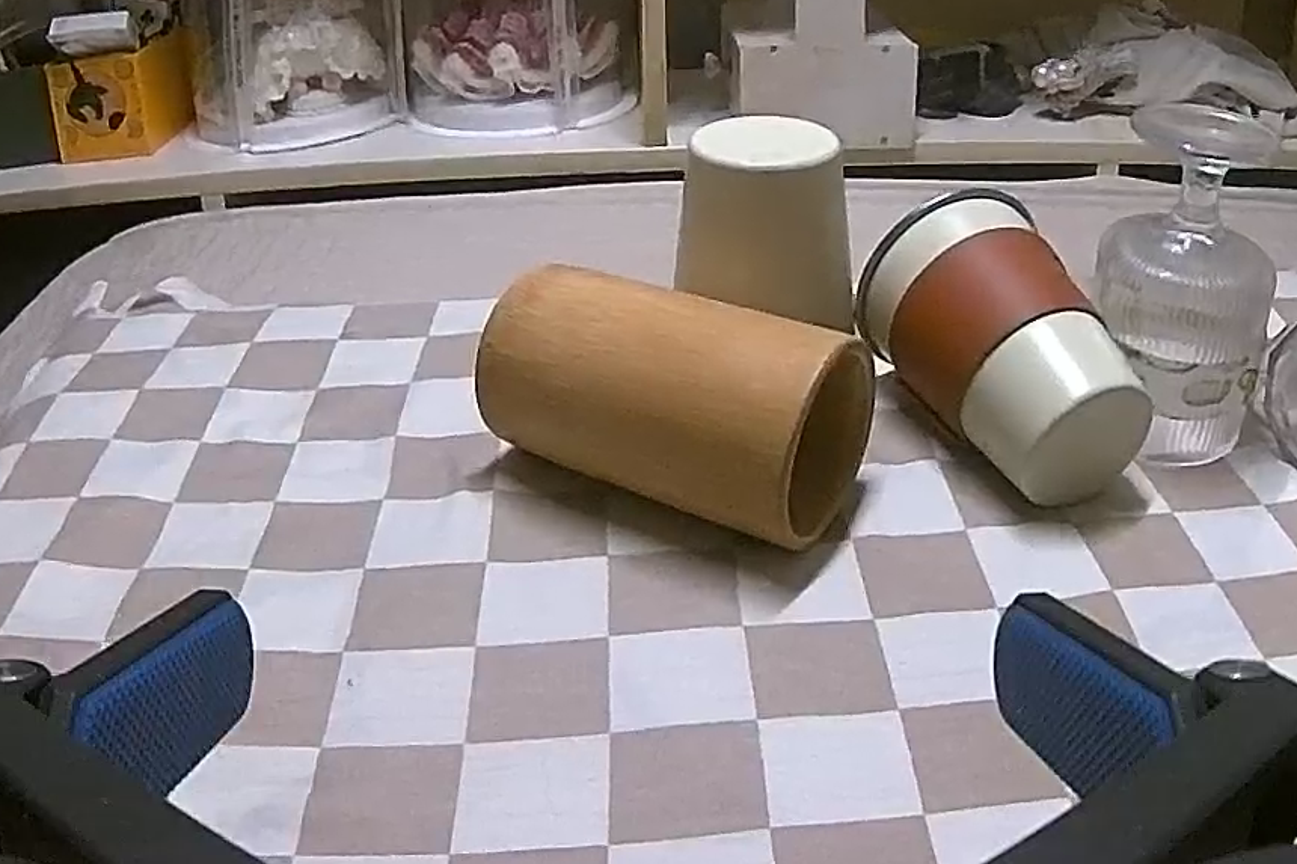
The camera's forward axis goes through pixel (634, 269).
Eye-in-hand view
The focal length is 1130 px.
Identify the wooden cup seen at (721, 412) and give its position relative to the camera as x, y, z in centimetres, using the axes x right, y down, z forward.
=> (3.0, 2.2, 34.4)
